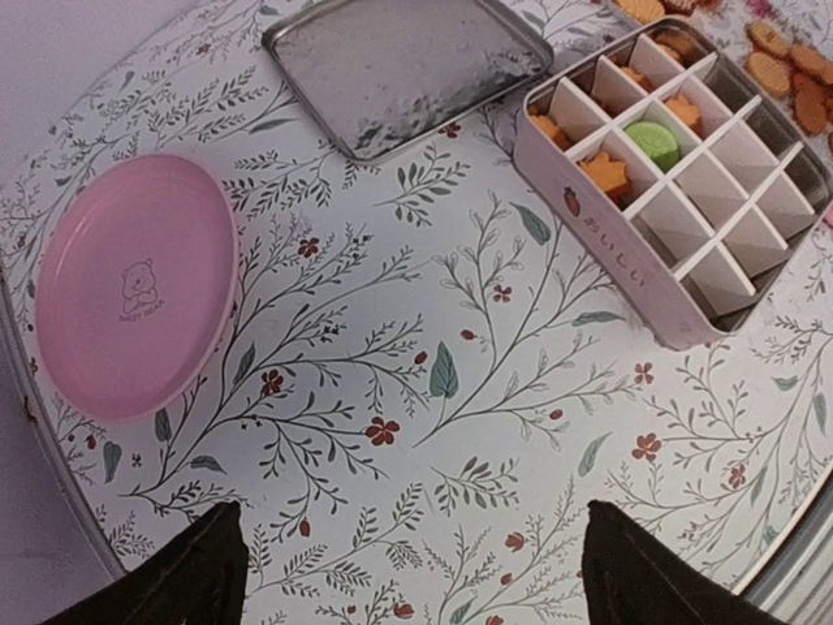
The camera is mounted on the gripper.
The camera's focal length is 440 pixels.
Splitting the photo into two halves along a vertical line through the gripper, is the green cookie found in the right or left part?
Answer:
right
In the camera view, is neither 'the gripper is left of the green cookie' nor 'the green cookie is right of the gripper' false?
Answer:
yes
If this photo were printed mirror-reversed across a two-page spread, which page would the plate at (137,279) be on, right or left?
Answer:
right
